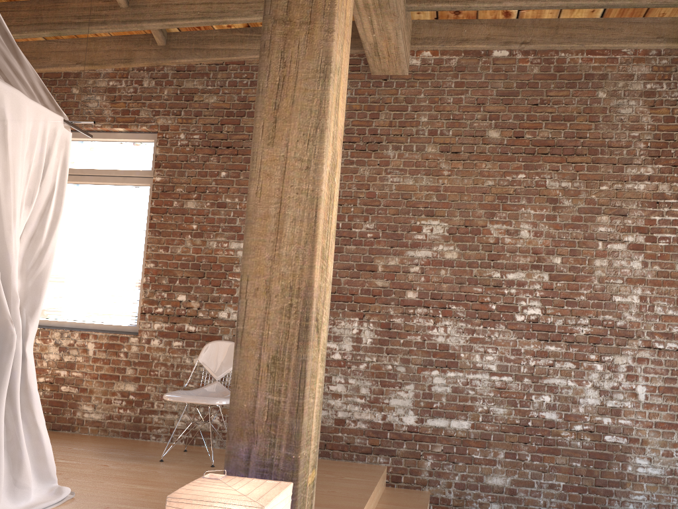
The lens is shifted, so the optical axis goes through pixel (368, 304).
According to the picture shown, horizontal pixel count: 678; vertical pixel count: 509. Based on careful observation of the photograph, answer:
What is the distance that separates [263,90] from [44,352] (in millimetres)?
4024

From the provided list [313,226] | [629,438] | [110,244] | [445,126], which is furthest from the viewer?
[110,244]

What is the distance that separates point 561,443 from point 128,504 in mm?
3057

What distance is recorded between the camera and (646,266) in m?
4.44

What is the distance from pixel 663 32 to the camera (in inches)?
176

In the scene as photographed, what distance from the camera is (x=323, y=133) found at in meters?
2.14

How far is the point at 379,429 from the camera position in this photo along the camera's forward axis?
467 cm

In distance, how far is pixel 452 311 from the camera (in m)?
4.64

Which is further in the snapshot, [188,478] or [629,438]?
[629,438]

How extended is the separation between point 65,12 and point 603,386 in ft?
16.7

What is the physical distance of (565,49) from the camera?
183 inches

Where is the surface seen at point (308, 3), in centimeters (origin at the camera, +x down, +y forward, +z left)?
(-113, 219, 23)

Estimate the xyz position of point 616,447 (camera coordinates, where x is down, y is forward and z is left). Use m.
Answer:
(1.07, 4.39, -1.88)

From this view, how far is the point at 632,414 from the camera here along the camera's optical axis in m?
4.39

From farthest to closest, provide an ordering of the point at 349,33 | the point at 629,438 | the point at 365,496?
the point at 629,438, the point at 365,496, the point at 349,33

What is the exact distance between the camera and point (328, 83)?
84.8 inches

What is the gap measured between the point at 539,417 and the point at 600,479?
2.07 feet

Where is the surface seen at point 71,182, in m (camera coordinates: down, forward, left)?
(-1.11, 5.30, 2.69)

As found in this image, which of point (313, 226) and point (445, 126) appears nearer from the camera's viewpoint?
point (313, 226)

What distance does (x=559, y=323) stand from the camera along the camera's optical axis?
4.52 meters

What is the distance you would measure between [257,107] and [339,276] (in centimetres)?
266

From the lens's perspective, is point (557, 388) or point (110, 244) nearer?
point (557, 388)

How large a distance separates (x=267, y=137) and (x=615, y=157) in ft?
10.9
